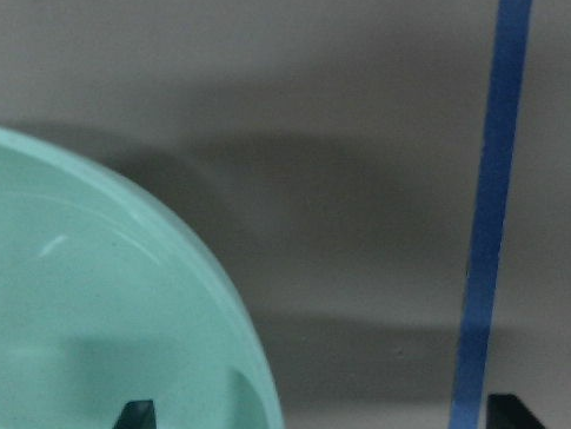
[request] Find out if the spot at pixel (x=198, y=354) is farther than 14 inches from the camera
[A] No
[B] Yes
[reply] A
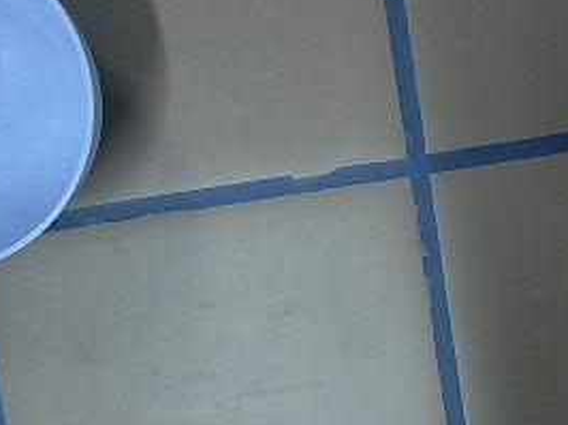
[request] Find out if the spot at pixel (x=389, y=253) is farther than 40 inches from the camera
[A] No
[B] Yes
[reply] A
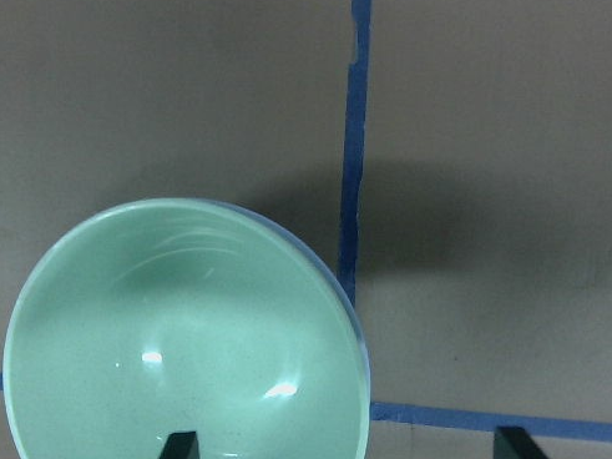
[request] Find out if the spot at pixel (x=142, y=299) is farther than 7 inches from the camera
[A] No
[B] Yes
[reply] B
